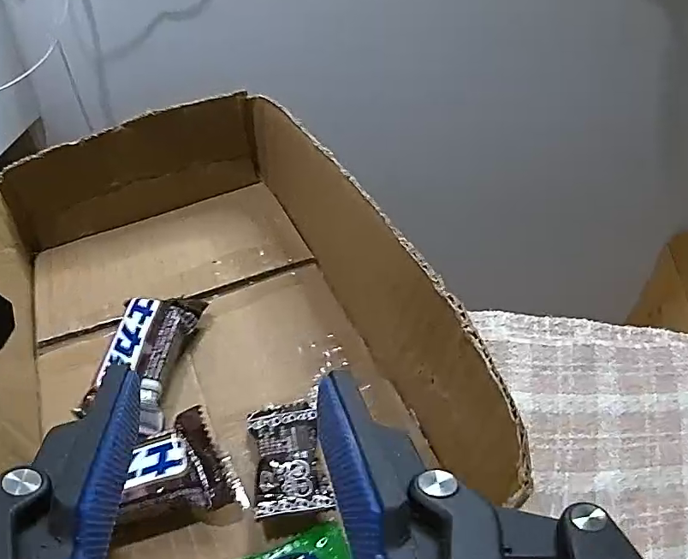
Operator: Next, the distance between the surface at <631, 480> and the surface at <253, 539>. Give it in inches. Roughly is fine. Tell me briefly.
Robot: Best guess: 6 inches.
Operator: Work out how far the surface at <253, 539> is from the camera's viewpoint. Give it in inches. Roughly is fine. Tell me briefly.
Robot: Close to 7 inches.
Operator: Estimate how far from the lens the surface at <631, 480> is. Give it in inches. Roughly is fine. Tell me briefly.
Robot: About 8 inches from the camera.
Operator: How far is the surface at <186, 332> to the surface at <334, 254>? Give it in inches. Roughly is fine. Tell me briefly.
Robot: Roughly 3 inches in a straight line.
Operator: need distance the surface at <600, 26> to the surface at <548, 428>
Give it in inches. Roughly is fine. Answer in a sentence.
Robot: The distance is about 19 inches.
